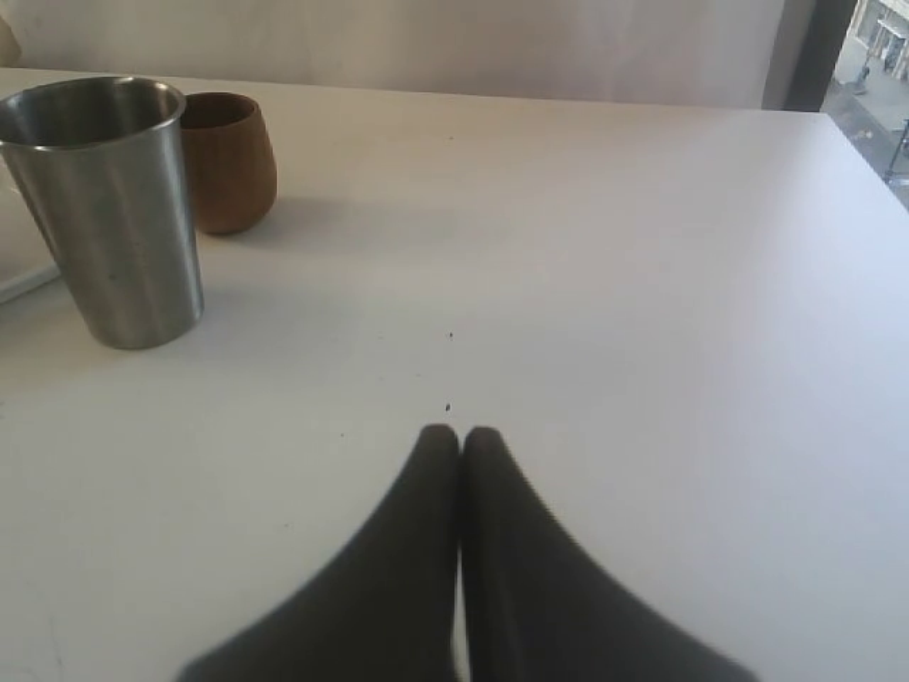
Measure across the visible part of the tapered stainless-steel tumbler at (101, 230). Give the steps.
Physical size: about 13.4 cm
Edges: (88, 79), (112, 346)
Size in the image = sqrt((112 - 88)^2 + (346 - 79)^2) = 268 px
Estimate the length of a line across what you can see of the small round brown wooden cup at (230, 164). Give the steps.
Physical size: about 9.2 cm
Edges: (220, 93), (240, 232)
Size in the image = sqrt((240 - 220)^2 + (232 - 93)^2) = 140 px
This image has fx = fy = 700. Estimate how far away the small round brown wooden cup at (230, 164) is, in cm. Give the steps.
Distance = focal length * physical size / size in the image = 700 * 9.2 / 140 = 46.0 cm
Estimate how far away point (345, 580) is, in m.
0.072
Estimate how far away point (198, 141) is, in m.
0.410
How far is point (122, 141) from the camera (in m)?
0.297
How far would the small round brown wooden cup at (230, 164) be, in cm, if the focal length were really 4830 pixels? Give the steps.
Distance = focal length * physical size / size in the image = 4830 * 9.2 / 140 = 317.4 cm
